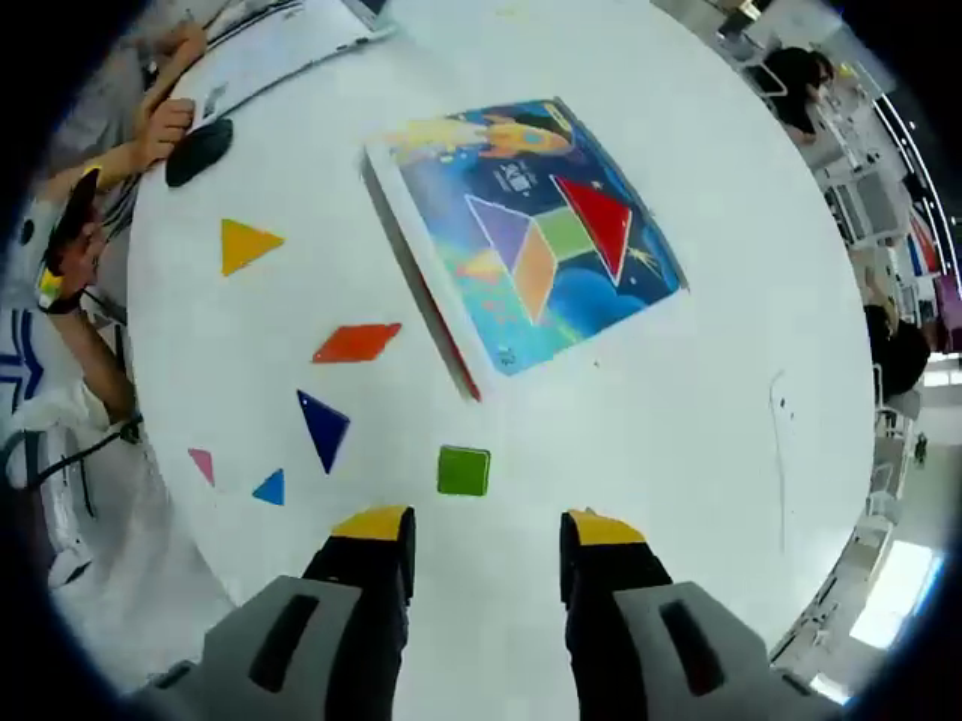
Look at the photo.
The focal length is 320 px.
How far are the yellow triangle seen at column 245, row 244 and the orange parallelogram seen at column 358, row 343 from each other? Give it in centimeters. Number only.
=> 13.3
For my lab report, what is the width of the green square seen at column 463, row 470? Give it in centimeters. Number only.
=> 3.4
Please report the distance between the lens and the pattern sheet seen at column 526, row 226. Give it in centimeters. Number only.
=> 18.2
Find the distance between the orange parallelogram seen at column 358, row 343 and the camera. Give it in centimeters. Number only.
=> 18.9
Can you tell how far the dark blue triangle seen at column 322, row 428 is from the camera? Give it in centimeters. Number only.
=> 18.3
